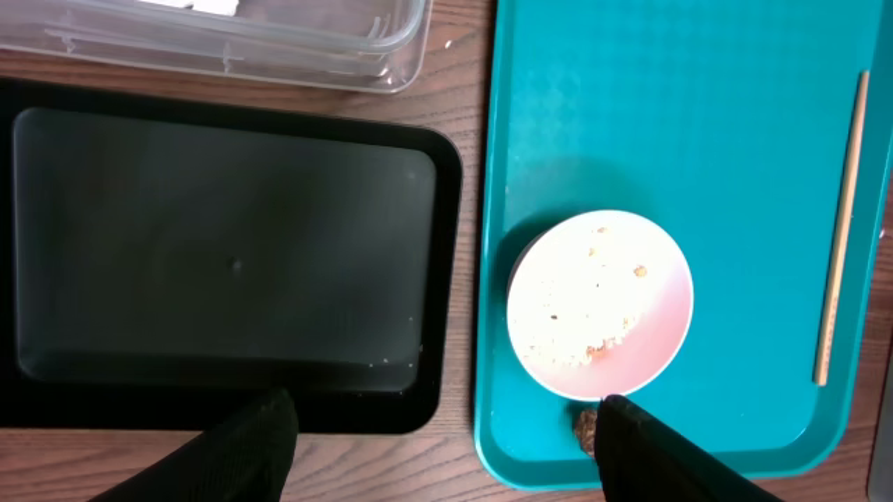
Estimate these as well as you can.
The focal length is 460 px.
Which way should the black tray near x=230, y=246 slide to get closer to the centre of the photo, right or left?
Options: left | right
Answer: right
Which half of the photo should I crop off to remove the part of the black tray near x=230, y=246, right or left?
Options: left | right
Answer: left
